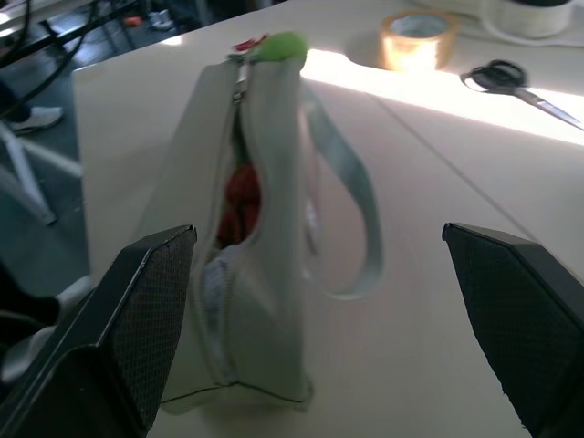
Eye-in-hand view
pixel (526, 307) further from lens than pixel (560, 96)
Answer:
No
Find out if pixel (446, 103) is farther than 90 cm from the camera
Answer:
No
What's the range from the camera to pixel (428, 123)?
Answer:
42.3 cm
Ranking pixel (504, 380) and pixel (476, 83) by distance from the camera, which comes out farther?
Answer:
Pixel (476, 83)
Camera-to-pixel (407, 154) range?
Answer:
39.1 cm
Estimate how far pixel (504, 380) lies from pixel (526, 307) in the physical scene.
Answer:
1.9 cm
How far would I have to move to get from pixel (428, 123) to pixel (560, 96) in a straight line?
Answer:
15.6 cm
